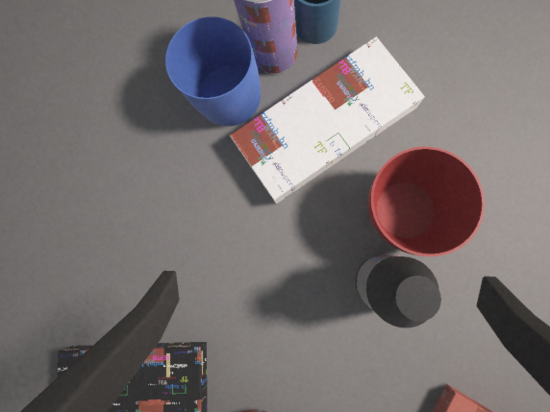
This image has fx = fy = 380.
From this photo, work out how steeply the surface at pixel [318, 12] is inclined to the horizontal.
~90°.
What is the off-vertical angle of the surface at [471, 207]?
~4°.
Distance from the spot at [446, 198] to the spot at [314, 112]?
~15.7cm.
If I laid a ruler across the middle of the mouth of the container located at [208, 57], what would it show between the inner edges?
~7.8cm.
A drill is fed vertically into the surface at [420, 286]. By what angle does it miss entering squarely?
~0°.
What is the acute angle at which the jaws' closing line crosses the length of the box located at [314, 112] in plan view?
~35°.
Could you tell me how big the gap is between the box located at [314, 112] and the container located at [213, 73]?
~1.2cm.
